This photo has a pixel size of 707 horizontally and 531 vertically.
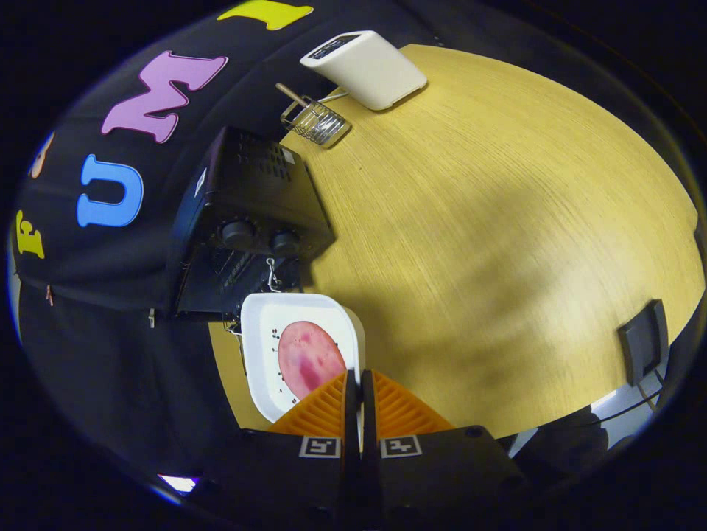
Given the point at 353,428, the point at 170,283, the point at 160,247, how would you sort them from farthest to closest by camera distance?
the point at 160,247, the point at 170,283, the point at 353,428

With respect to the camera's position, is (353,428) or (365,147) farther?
(365,147)

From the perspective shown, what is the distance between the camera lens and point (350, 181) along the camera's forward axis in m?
0.349

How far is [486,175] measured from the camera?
0.221 metres

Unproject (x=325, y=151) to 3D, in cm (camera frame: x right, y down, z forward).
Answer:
(-5.3, -24.2, 40.1)

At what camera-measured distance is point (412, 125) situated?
28.3 cm

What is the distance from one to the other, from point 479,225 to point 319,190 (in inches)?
10.59

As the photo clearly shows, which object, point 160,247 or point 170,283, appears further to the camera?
point 160,247

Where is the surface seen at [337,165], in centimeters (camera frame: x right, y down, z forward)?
(-2.8, -19.2, 37.2)

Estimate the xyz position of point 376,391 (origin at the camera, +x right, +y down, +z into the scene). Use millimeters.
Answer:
(12, 77, 111)

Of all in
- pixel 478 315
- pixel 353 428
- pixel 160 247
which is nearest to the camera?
pixel 353 428

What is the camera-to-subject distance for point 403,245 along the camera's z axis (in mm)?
284

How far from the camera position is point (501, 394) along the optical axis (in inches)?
7.35

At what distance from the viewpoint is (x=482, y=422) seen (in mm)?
191

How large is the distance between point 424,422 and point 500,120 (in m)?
0.343

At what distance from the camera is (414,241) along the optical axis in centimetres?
27.6

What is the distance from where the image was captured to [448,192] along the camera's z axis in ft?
0.821

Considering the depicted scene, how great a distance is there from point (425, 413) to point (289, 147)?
1.993 feet

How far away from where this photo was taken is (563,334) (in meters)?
0.157

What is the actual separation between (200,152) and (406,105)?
0.632 meters

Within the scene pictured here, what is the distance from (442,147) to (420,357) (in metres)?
0.297

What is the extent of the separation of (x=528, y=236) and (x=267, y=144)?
0.411m
